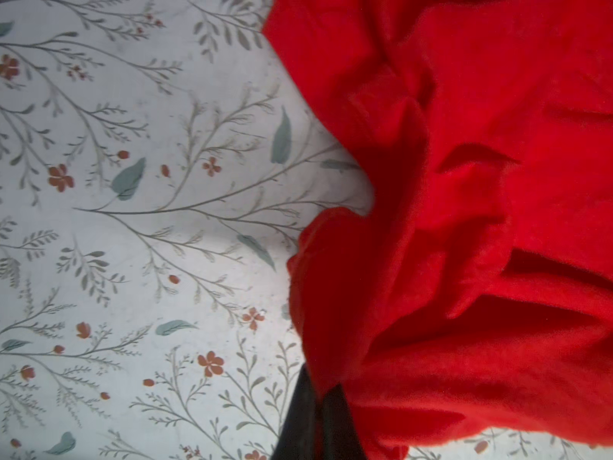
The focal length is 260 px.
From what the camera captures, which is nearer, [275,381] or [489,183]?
[489,183]

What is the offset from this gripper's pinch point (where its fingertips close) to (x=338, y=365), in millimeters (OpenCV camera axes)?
(8, -6, -3)

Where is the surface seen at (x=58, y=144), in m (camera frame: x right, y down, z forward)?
(-0.173, -0.056, 0.187)

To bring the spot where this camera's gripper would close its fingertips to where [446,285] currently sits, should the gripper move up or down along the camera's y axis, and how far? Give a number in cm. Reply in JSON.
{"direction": "up", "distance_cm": 2.0}

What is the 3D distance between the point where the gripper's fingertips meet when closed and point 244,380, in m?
0.122

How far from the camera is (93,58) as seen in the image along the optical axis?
0.180 m

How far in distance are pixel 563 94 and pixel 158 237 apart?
0.903 feet

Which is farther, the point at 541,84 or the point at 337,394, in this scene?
the point at 541,84

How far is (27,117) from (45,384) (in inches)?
7.26

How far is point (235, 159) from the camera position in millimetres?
178

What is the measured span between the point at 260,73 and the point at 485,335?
208 millimetres

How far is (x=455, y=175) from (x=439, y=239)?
37 millimetres

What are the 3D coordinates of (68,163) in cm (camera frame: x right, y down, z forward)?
(-16.7, -4.4, 18.8)

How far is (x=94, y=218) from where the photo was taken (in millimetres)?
190

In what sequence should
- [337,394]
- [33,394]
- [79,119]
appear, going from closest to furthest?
[337,394] → [79,119] → [33,394]

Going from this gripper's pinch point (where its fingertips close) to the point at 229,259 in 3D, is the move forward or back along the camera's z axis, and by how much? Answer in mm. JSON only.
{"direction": "forward", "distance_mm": 91}

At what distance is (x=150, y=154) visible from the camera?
0.182 metres

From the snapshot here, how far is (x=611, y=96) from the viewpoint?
5.82 inches

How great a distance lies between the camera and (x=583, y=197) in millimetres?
155

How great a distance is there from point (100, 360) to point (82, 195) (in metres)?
0.116

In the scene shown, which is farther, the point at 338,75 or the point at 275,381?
the point at 275,381

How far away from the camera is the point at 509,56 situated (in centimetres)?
14.6

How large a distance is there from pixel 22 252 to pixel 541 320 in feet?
1.171

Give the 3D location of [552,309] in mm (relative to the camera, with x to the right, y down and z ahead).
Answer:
(154, 47, 155)

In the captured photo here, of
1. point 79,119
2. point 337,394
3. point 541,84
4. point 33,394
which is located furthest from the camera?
point 33,394

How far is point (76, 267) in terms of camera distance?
0.195m

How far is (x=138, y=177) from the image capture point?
0.185 m
